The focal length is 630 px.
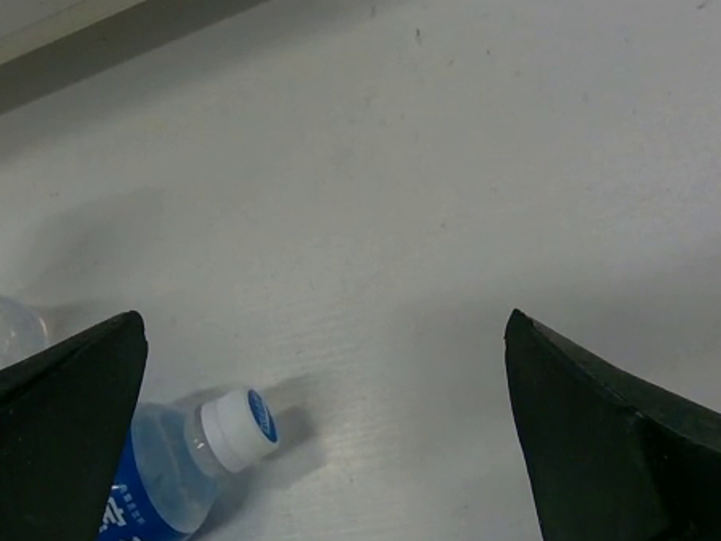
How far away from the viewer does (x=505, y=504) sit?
25.5cm

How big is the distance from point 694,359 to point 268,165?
228 mm

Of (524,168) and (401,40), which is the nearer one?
(524,168)

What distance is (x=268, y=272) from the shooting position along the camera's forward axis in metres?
0.323

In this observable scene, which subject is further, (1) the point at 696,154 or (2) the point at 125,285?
(2) the point at 125,285

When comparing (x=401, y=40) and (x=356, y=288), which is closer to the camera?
(x=356, y=288)

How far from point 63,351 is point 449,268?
20.8cm

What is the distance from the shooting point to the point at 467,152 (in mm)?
318

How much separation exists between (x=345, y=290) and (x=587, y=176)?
0.127 meters

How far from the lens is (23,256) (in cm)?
37.1

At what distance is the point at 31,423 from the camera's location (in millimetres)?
97

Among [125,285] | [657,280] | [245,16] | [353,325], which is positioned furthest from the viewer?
[245,16]

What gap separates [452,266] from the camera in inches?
11.72

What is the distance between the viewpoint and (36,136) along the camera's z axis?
407 mm

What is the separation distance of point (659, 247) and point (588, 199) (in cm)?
3.7

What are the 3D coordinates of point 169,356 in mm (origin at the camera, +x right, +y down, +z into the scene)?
(-98, 44, 320)

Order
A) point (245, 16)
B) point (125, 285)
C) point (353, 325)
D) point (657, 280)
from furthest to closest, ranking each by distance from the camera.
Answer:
1. point (245, 16)
2. point (125, 285)
3. point (353, 325)
4. point (657, 280)

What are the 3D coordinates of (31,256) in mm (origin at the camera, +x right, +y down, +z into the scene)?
(-197, -8, 369)

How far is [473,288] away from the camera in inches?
11.46

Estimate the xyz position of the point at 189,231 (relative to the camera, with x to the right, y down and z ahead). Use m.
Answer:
(-0.094, -0.022, 0.345)

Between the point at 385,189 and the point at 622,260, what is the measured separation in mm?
118

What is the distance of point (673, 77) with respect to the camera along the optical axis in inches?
11.99

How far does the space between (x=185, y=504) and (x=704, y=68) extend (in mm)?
308
